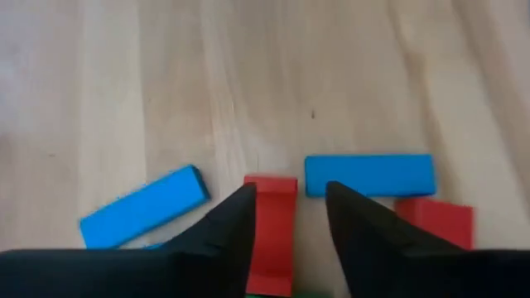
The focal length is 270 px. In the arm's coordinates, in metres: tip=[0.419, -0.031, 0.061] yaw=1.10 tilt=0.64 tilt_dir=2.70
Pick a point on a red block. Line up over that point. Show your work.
Red block: at (271, 228)
Going straight down, the gripper lands at: (287, 208)
Error right in the picture: about -0.009 m
Error up in the picture: about -0.011 m
Picture right, in the arm's axes = (cos(yaw), sin(yaw)) = (cos(1.10), sin(1.10)) = (0.454, 0.891)
Picture up, in the arm's axes = (-sin(yaw), cos(yaw)) = (-0.891, 0.454)
Move = error right * picture right + error up * picture up = -0.009 * (0.454, 0.891) + (-0.011) * (-0.891, 0.454) = (0.006, -0.013) m
Target = tip + move = (0.419, -0.031) + (0.006, -0.013) = (0.425, -0.044) m
Length of the move = sqrt(0.006^2 + (-0.013)^2) = 0.014 m
Already lined up (within 0.02 m)? 0.014 < 0.02, so yes
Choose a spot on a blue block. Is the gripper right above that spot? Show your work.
Blue block: at (369, 175)
Going straight down, the gripper lands at: (287, 208)
Error right in the picture: about 0.050 m
Error up in the picture: about 0.019 m
Picture right, in the arm's axes = (cos(yaw), sin(yaw)) = (cos(1.10), sin(1.10)) = (0.454, 0.891)
Picture up, in the arm's axes = (-sin(yaw), cos(yaw)) = (-0.891, 0.454)
Move = error right * picture right + error up * picture up = 0.050 * (0.454, 0.891) + 0.019 * (-0.891, 0.454) = (0.006, 0.053) m
Target = tip + move = (0.419, -0.031) + (0.006, 0.053) = (0.425, 0.022) m
Length of the move = sqrt(0.006^2 + 0.053^2) = 0.053 m
Lined up (within 0.02 m)? 0.053 >= 0.02, so no
